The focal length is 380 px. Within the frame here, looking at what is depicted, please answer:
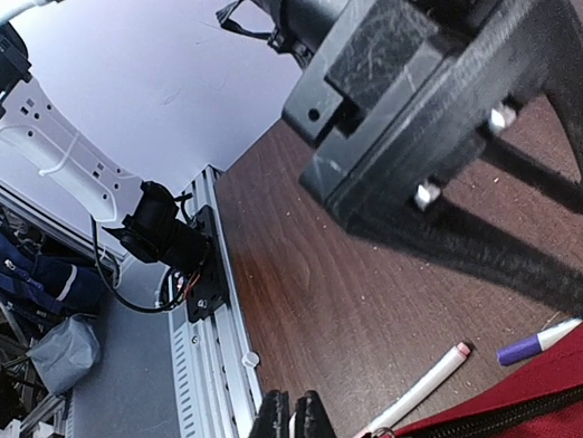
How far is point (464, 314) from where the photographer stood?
256 mm

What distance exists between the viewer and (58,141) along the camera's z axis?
325 mm

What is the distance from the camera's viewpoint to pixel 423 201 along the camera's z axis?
7.4 centimetres

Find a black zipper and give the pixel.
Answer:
[516, 410]

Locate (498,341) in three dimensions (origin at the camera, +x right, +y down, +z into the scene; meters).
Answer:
(0.144, 0.086, 0.228)

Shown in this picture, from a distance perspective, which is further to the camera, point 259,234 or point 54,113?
point 259,234

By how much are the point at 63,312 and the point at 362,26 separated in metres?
0.709

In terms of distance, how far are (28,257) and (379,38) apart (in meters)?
0.666

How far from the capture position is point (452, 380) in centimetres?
23.6

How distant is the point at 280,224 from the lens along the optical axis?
0.459 m

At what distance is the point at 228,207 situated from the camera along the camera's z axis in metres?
0.563

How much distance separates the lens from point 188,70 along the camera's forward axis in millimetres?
568

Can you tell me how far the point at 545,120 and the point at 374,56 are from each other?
0.978 ft

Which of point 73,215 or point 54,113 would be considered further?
point 73,215

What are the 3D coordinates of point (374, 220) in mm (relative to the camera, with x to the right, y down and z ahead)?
(18, 0, 80)

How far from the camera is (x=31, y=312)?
60.4 centimetres

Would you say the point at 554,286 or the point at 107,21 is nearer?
the point at 554,286

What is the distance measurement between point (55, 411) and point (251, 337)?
575 millimetres
